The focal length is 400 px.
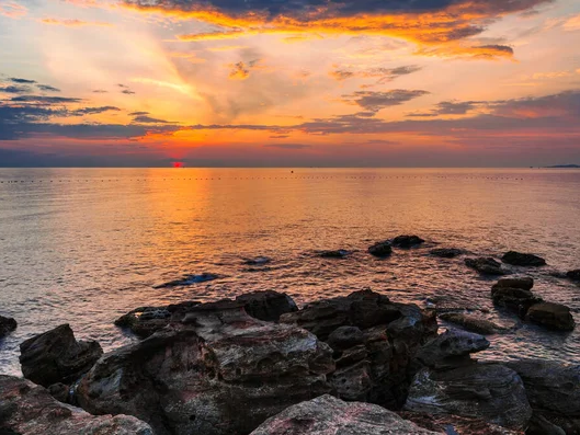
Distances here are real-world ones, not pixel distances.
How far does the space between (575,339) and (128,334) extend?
33.7 meters

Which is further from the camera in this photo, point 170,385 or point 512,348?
point 512,348

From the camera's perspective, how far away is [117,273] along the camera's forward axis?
49.6 meters

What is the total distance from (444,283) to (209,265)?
29.1 meters

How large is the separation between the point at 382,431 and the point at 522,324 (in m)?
28.1

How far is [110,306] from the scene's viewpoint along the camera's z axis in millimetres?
37835

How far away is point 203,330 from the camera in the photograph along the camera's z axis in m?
18.5

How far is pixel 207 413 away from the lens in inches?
591

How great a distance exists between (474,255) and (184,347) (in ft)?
166

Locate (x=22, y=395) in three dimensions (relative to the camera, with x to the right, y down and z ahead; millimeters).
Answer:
(-9984, 6638, 14698)

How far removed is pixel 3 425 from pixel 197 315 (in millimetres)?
9003

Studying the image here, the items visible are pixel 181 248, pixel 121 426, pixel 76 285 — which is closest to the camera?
pixel 121 426

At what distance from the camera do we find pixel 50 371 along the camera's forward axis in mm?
22870

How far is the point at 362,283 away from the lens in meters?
45.0

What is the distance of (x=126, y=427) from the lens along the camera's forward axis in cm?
1132

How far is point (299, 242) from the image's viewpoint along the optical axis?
6775cm

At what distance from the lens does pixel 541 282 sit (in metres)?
45.0

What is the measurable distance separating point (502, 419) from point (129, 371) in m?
15.5

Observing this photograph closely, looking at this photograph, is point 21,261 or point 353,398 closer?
point 353,398

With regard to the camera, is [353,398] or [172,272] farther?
[172,272]

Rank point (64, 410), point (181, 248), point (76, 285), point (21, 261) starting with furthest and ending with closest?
point (181, 248) > point (21, 261) > point (76, 285) > point (64, 410)

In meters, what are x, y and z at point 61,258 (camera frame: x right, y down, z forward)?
(-32.57, 5.84, 56.41)

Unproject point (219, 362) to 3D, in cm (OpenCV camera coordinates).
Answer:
(-279, 576, 1585)
